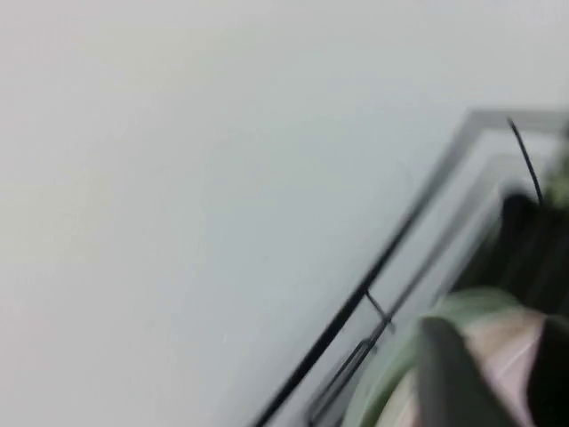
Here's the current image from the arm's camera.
### Next: the surface at (541,48) or the surface at (35,251), which is closer to the camera?
The surface at (35,251).

### In terms of distance to the camera, which is greater: the surface at (292,145) or the surface at (448,186)?
The surface at (448,186).

### Depth estimate for the surface at (268,321), please.
About 43.7 centimeters.

### How far into the scene is the surface at (265,182), counting from the camera?
About 41.4 centimeters.

### Tell me if the surface at (198,171) is beyond 20 centimeters from the camera. Return a boolean.
True

### What distance separates the surface at (265,182) from the surface at (292,145)?
About 3.7 centimeters.

